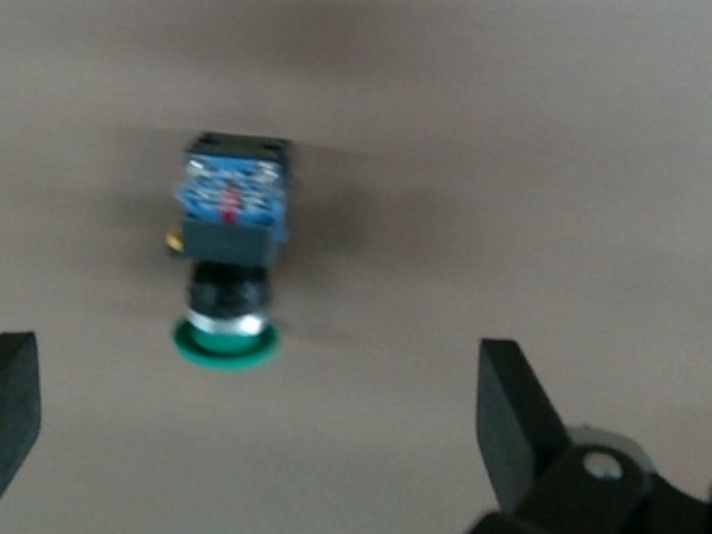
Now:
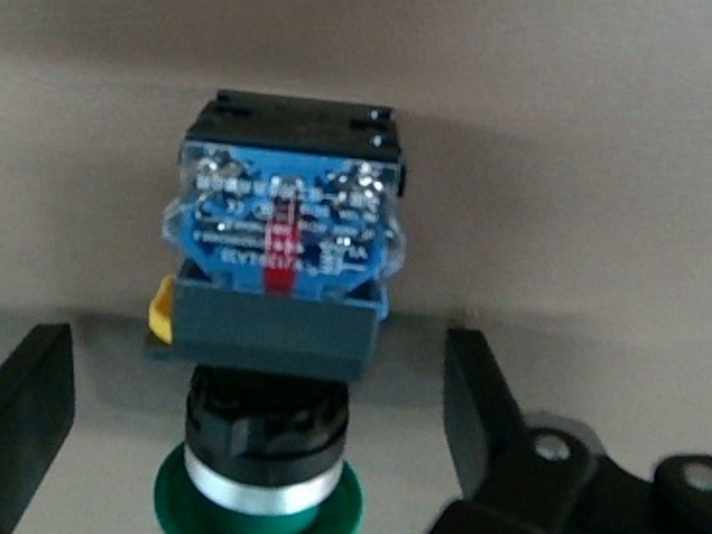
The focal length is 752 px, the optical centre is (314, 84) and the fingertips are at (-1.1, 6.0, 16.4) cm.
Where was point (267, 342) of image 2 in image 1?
[224, 247]
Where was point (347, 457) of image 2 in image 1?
[272, 308]
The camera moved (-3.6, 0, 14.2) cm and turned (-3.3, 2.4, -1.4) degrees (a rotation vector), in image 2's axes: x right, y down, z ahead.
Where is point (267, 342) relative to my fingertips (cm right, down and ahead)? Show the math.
Same point in image 1: (224, 247)
Lens distortion: small
Without the rotation = (224, 247) rotated by (3.3, -2.4, 1.4) degrees = (190, 200)
Parallax in y = 200 - 342 = -142 px
Pixels from centre = 200 - 84 = 116 px
Depth = (focal length × move down - pixels from centre × move ahead) / parallax = (752 × 0 - 116 × 14.2) / (-142) = (0 - 1647.2) / (-142) = -1647.2 / (-142) = 11.6 cm
Right of the camera = (x - centre x) × depth / focal length = (267 - 314) × 11.6 / 752 = -0.7 cm
Down from the camera = (y - centre y) × depth / focal length = (342 - 84) × 11.6 / 752 = 4.0 cm
Offset = (right, down, depth) - fingertips = (-0.7, 4.0, 11.6) - (-1.1, 6.0, 16.4) = (0.4, -2.0, -4.8) cm
Between the fingers? no
